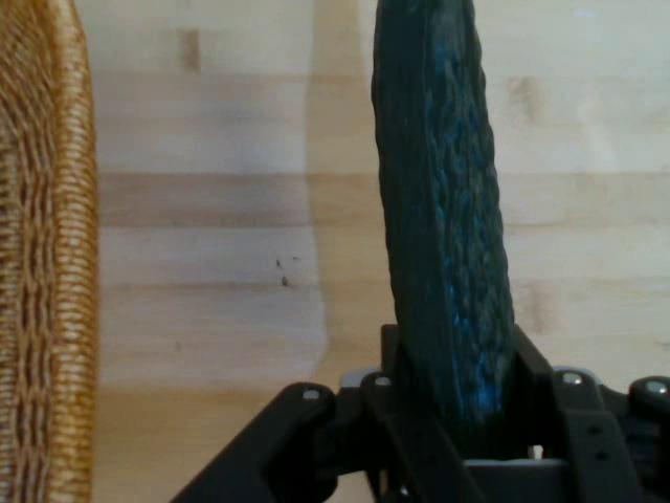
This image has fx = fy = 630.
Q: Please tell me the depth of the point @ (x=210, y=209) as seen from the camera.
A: 268 millimetres.
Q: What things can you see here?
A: I can see a dark green cucumber, a black gripper, part of a woven basket and a light wooden surface.
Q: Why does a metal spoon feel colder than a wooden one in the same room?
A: Metal conducts heat away from your hand faster than wood does, so it feels colder even at the same temperature.
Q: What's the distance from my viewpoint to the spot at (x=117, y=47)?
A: 285 millimetres.
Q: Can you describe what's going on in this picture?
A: A black robotic gripper is holding a long, dark green vegetable with bumpy skin, which looks like a cucumber. Beneath it is a pale wooden surface with visible grain and a few small dark marks. The edge of a tan woven basket shows on the left.
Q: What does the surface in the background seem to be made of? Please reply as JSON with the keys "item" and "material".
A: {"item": "background surface", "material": "wood"}
